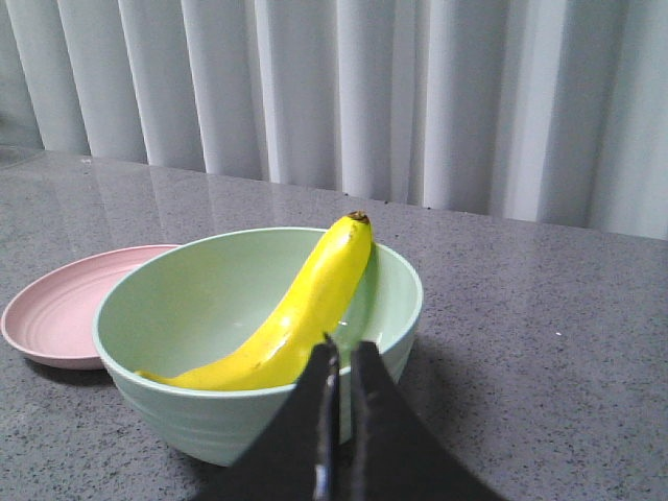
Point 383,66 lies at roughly 67.6 cm from the camera.
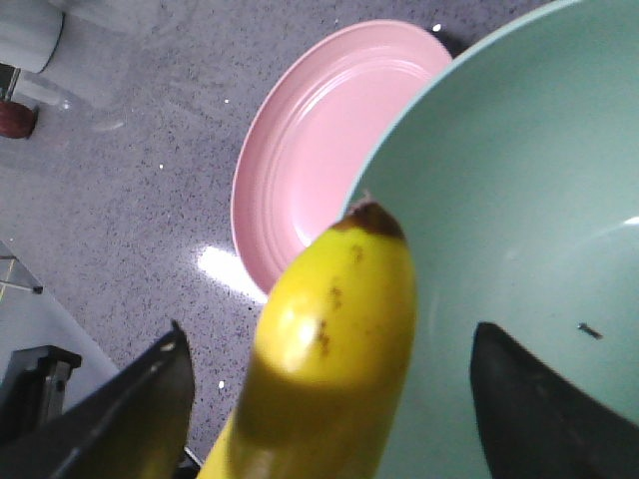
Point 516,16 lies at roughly 28.1 cm from the camera.
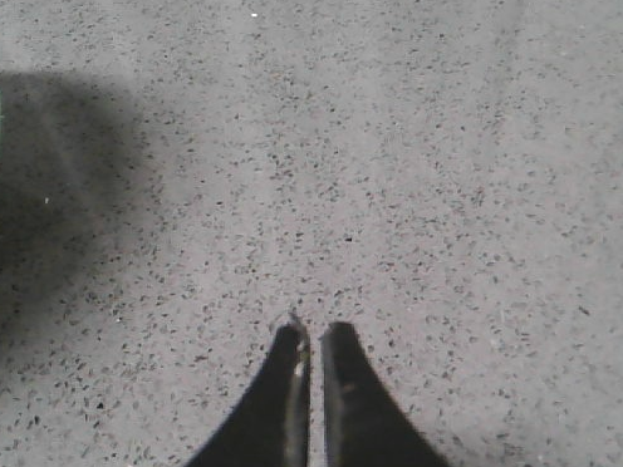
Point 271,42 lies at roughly 34.4 cm from the camera.
